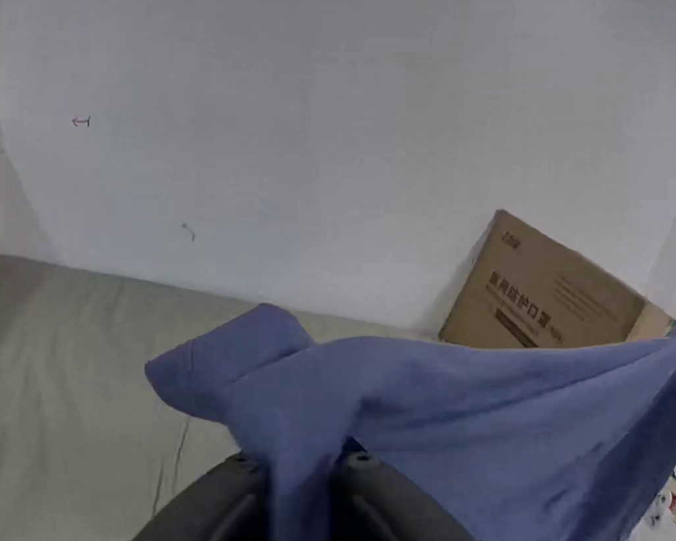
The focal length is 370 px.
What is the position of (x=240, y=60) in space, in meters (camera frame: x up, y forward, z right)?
(0.511, 0.798, -0.225)

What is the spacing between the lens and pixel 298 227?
3.383 ft

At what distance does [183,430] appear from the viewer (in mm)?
567

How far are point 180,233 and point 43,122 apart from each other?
19.04 inches

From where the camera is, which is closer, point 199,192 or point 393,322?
point 199,192

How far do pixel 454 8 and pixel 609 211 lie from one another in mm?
1103

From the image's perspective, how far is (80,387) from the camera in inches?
21.35

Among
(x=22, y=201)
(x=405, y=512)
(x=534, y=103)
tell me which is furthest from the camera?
(x=534, y=103)

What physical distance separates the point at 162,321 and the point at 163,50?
65.9 centimetres

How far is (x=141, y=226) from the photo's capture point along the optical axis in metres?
0.899

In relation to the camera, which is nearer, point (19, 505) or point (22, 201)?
point (19, 505)

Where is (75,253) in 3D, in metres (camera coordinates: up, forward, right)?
(0.054, 0.866, -0.721)

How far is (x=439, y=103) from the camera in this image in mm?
982

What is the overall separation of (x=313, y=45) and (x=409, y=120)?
1.088 feet

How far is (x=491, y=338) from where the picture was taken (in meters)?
1.133

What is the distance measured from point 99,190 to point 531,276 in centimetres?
123.6

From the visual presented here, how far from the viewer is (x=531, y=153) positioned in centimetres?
113.8

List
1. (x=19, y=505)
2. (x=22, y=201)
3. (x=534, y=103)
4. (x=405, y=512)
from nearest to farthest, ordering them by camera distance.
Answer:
(x=405, y=512), (x=19, y=505), (x=22, y=201), (x=534, y=103)

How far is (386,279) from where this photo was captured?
46.87 inches

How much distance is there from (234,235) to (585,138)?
129.5 cm

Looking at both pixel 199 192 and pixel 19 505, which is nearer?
pixel 19 505

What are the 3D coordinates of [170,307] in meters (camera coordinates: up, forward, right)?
(-0.092, 0.884, -0.422)

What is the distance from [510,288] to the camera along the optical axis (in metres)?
1.110
